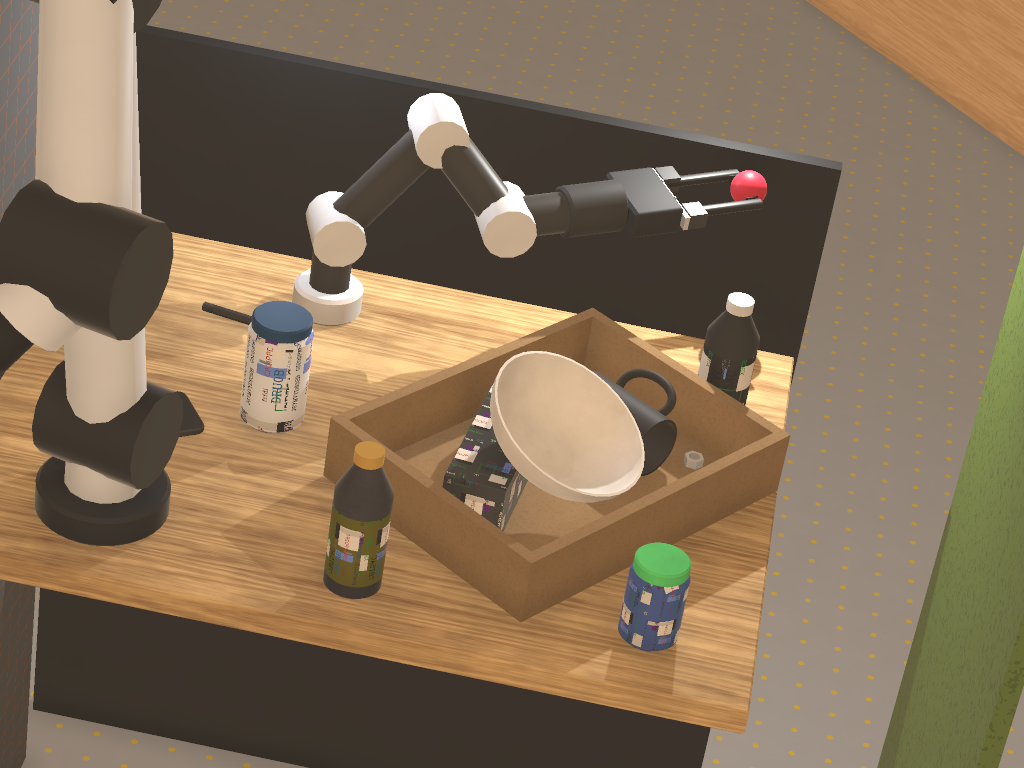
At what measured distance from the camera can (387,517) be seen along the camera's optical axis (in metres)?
2.737

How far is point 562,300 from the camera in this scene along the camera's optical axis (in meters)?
3.409

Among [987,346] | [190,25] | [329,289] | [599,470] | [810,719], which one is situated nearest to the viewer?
[599,470]

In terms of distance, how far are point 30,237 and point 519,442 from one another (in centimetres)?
78.0

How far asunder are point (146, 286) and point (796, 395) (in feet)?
8.808

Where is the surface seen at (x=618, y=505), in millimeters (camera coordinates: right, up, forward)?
(114, -130, 2968)

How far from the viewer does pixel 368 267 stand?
11.241 ft

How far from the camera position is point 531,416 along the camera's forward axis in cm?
293.4

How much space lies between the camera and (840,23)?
614.5 centimetres

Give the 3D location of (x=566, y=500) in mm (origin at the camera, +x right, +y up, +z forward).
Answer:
(58, -124, 2962)

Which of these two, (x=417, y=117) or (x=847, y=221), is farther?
(x=847, y=221)

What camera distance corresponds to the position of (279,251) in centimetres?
343.4

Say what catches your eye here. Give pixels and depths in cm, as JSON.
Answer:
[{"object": "ball", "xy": [748, 186], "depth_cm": 321.1}, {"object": "jar", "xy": [277, 367], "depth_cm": 294.0}]

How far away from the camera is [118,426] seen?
2725mm

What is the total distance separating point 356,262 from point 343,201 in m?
0.298

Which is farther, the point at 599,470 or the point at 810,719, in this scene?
the point at 810,719

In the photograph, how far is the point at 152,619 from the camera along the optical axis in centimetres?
377.5

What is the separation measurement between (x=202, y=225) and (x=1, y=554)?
2.550ft
